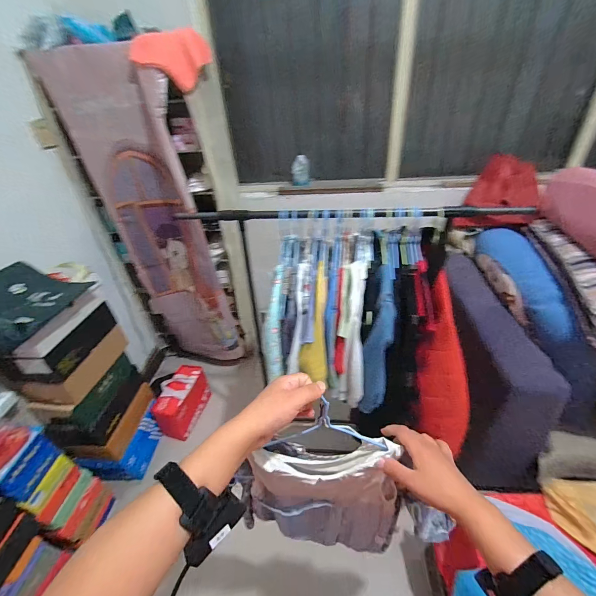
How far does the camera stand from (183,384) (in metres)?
1.57

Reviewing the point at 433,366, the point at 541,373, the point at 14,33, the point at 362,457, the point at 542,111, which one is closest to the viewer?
the point at 362,457

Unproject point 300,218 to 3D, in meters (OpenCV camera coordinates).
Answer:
(0.007, -0.215, 0.823)

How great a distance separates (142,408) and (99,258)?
30.36 inches

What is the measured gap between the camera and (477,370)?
119.5cm

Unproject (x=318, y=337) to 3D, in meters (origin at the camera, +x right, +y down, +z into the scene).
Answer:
(0.053, 0.101, 0.781)

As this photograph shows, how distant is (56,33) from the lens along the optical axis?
1.08 m

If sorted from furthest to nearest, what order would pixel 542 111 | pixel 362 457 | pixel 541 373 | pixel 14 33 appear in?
1. pixel 542 111
2. pixel 14 33
3. pixel 541 373
4. pixel 362 457

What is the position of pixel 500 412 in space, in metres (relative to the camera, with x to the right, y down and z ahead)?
(0.760, 0.432, 1.141)

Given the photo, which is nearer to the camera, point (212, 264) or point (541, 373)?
point (541, 373)

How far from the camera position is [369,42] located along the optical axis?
52.83 inches

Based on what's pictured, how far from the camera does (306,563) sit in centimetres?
131.2

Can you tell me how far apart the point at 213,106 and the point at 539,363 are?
1.62m

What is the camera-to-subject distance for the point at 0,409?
3.181 feet

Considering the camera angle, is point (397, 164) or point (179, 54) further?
point (397, 164)

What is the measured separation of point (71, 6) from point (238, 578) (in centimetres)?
238.8

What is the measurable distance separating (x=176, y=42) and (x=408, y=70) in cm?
96.4

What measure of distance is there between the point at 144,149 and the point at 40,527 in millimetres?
1384

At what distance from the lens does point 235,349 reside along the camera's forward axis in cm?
172.1

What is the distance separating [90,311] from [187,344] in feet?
2.35

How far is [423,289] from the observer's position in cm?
75.5

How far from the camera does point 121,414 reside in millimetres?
1310

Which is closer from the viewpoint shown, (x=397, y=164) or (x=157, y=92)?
(x=157, y=92)
